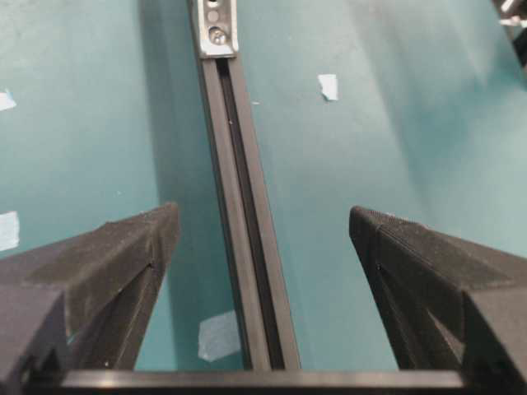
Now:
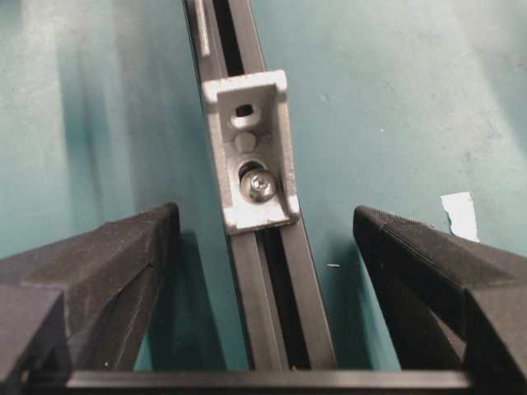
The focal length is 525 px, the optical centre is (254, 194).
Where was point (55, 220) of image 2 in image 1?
[97, 66]
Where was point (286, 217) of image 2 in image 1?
[231, 52]
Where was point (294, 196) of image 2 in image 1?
[235, 41]
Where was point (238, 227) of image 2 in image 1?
[207, 54]
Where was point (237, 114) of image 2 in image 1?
[210, 0]
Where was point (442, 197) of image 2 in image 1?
[319, 75]
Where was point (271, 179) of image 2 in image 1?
[225, 35]
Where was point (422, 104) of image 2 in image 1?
[313, 26]
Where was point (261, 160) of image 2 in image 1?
[220, 25]
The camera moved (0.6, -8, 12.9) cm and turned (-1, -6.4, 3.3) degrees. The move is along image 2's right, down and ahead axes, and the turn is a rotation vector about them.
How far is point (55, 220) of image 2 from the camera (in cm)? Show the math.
Same point in image 1: (97, 66)
Lens distortion: small
With the camera's turn undone = (97, 66) rotated by (1, 6.4, -3.3) degrees = (151, 67)
Disparity in y = 67 - 220 = -153 px
Pixels from centre = 67 - 194 = -127 px
Depth = (focal length * move down - pixels from centre * move ahead) / disparity = (525 * (-8) - (-127) * 12.9) / (-153) = (-4200 - (-1638.3)) / (-153) = -2561.7 / (-153) = 16.7 cm
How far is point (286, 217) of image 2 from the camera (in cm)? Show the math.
Same point in image 1: (231, 52)
Lens distortion: small
With the camera's turn undone = (231, 52) rotated by (1, 6.4, -3.3) degrees = (281, 42)
Disparity in y = 42 - 217 = -175 px
Pixels from centre = 42 - 194 = -152 px
Depth = (focal length * move down - pixels from centre * move ahead) / disparity = (525 * (-8) - (-152) * 12.9) / (-175) = (-4200 - (-1960.8)) / (-175) = -2239.2 / (-175) = 12.8 cm
